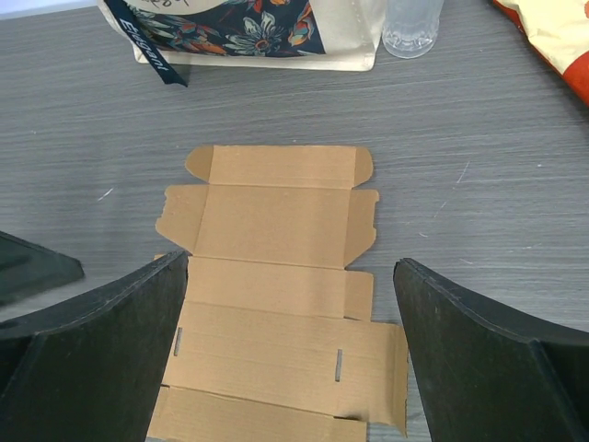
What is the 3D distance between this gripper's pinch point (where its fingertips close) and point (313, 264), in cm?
23.7

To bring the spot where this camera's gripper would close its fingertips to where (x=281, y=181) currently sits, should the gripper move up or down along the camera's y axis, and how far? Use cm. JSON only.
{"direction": "up", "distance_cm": 6.3}

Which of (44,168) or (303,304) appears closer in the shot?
(303,304)

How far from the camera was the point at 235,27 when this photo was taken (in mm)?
362

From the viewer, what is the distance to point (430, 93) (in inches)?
16.18

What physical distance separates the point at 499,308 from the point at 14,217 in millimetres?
588

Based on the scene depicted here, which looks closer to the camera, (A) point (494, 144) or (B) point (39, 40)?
(A) point (494, 144)

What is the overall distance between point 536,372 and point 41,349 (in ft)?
0.293

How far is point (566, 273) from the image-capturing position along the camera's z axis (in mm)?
332

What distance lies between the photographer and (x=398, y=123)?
40.9 cm

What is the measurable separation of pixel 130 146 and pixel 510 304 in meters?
0.480

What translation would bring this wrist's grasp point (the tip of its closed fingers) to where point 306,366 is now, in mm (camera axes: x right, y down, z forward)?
(13, 127, 206)

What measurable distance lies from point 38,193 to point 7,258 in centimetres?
26.2

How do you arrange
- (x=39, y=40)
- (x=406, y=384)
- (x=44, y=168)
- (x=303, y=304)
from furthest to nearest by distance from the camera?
(x=39, y=40)
(x=44, y=168)
(x=303, y=304)
(x=406, y=384)

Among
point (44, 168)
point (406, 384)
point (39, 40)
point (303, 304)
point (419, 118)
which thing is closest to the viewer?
point (406, 384)

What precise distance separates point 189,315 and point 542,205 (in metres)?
0.383

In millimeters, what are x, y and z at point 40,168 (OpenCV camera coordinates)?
(-358, -74, 501)

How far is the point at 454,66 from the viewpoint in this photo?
41.4cm

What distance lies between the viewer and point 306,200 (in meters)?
0.406

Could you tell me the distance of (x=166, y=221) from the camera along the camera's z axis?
435 mm

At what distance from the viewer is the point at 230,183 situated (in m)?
0.432

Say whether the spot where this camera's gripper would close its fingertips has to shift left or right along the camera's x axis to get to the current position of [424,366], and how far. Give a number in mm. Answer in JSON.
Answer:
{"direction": "right", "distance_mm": 44}

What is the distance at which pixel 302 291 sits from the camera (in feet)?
1.239

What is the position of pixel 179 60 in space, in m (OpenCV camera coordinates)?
(-0.162, -0.222, 0.495)

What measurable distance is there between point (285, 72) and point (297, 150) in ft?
0.374

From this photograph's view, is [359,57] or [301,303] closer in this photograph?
[301,303]

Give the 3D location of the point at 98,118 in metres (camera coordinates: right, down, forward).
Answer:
(-0.280, -0.145, 0.505)
